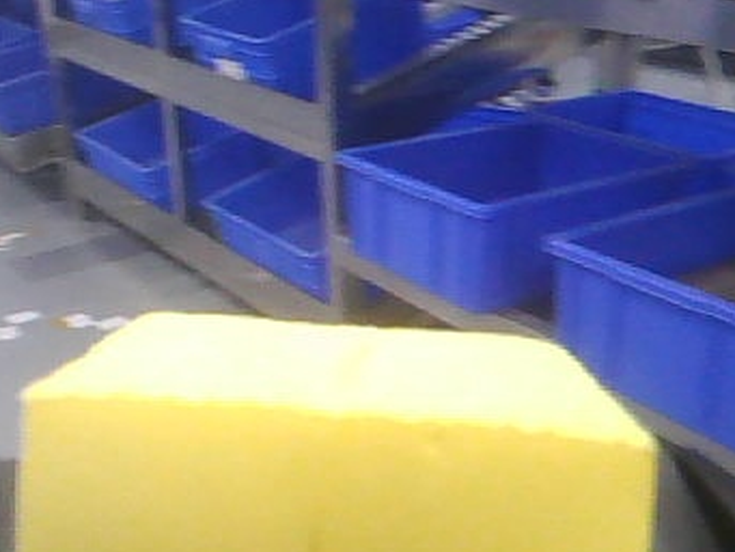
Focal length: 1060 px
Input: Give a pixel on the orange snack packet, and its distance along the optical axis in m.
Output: No orange snack packet in view
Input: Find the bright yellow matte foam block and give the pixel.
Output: 339,550
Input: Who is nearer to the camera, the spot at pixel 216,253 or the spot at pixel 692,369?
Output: The spot at pixel 692,369
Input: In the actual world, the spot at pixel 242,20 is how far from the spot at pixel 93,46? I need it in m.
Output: 0.62 meters
